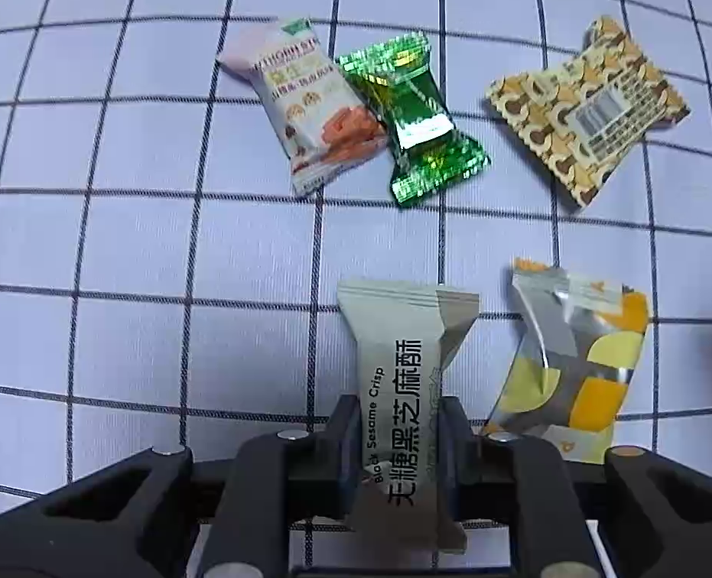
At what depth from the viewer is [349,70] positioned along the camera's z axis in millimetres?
185

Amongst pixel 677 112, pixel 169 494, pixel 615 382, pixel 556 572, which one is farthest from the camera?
pixel 677 112

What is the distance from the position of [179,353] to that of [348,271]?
0.06 meters

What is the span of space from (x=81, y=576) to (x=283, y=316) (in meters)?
0.13

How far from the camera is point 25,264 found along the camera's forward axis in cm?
17.9

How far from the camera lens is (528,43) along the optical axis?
0.20m

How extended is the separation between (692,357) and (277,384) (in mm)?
153

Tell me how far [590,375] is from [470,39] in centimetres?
13.1

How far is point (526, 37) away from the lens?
203 millimetres

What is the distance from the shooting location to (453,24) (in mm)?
201

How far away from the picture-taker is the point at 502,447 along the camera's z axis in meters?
0.10

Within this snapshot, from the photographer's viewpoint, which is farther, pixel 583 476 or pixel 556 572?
pixel 583 476

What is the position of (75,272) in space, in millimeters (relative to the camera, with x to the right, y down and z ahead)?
(-97, -5, 180)

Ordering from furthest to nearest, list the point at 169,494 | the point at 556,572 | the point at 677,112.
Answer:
the point at 677,112 → the point at 169,494 → the point at 556,572

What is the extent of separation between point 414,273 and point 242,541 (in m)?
0.13

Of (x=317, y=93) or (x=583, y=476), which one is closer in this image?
(x=583, y=476)

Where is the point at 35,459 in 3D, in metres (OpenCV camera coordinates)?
(-0.112, 0.059, 0.170)

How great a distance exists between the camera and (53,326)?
0.18m

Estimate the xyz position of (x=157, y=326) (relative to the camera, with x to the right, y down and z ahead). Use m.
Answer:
(-0.065, 0.012, 0.179)

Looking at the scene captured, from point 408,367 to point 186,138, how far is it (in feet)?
0.36

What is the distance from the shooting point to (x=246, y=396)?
17.8 cm

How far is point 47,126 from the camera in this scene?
18.6 centimetres
